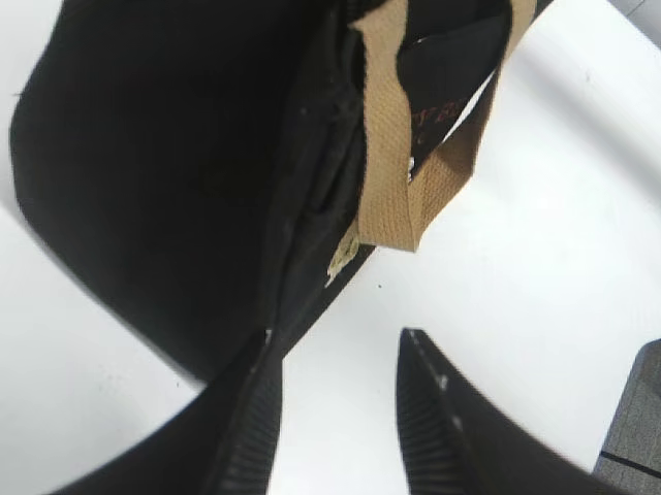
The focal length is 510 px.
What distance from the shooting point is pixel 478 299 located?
0.266 meters

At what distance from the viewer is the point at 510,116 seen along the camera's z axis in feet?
1.097

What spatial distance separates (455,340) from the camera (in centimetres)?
25.0

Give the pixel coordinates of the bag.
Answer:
(156,156)

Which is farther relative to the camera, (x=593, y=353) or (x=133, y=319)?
(x=593, y=353)

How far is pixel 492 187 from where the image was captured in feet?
0.996

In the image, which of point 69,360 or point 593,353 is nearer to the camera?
point 69,360

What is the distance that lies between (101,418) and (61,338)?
3.2 cm

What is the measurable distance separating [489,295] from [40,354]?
8.14 inches

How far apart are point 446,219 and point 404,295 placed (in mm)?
59

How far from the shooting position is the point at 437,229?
0.891 ft

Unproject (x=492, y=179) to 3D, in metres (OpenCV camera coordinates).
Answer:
(0.095, -0.032, 0.306)

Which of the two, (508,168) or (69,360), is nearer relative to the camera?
(69,360)

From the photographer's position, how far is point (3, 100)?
206 millimetres

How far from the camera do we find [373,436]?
0.689ft

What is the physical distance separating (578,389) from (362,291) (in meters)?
0.139

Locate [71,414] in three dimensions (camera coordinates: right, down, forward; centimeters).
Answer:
(-8.8, 6.1, 17.1)

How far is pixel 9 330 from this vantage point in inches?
6.92
